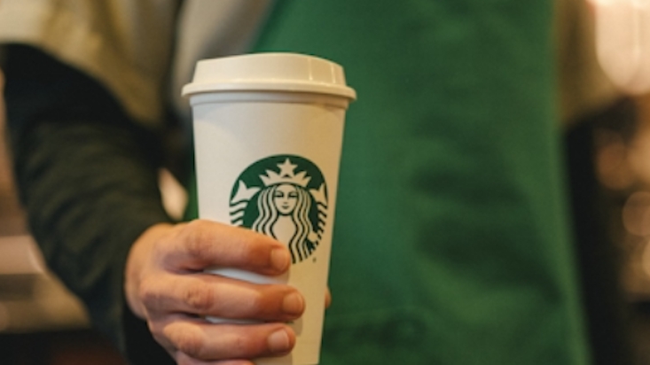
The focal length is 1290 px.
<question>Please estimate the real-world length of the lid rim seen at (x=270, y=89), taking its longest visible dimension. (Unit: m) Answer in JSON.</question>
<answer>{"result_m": 0.094}</answer>
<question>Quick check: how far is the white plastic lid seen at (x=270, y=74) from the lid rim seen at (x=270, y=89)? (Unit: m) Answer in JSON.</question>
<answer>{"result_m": 0.009}</answer>
